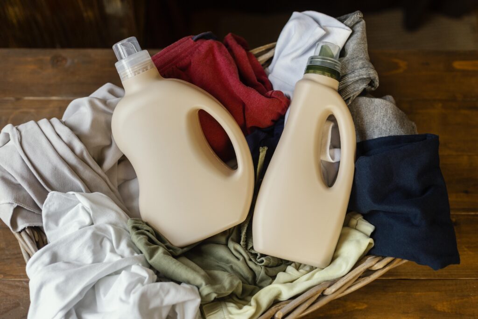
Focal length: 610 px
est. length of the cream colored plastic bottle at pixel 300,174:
27.9 centimetres
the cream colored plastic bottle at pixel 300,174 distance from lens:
78.2 centimetres
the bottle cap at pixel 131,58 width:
4.8 centimetres
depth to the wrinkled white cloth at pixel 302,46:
87.0 centimetres
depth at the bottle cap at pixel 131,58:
77.1 centimetres
